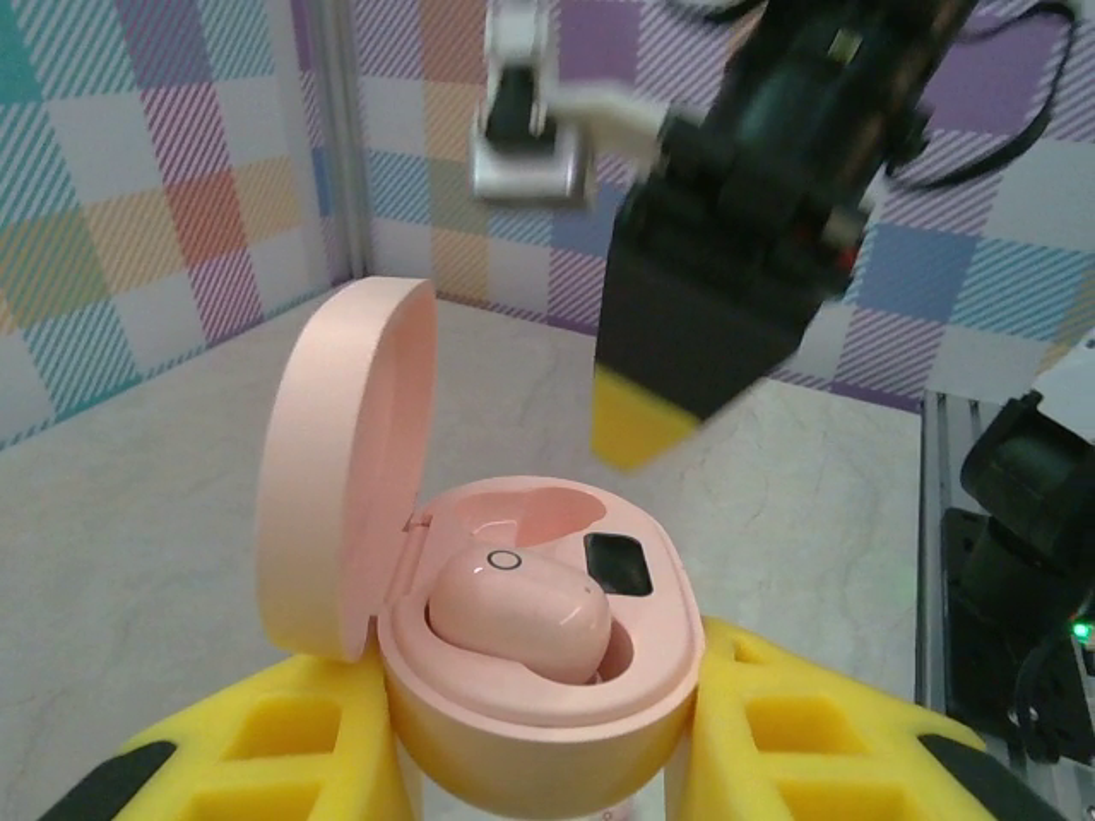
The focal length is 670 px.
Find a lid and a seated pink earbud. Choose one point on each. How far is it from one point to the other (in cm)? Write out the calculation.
Lid: pixel (339, 478), depth ≈ 5.7 cm
Seated pink earbud: pixel (519, 606), depth ≈ 7.1 cm
Difference in the image plane ≈ 2.1 cm
Depth difference = 7.1 - 5.7 = 1.4 cm
Straight-line distance = √(difference in the image plane² + depth difference²) = √(2.1² + 1.4²) = 2.5 cm
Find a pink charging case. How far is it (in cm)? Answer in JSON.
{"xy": [522, 744], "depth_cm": 6.3}
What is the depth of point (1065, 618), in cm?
39.5
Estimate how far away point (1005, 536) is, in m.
0.407
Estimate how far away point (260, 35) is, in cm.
73.6
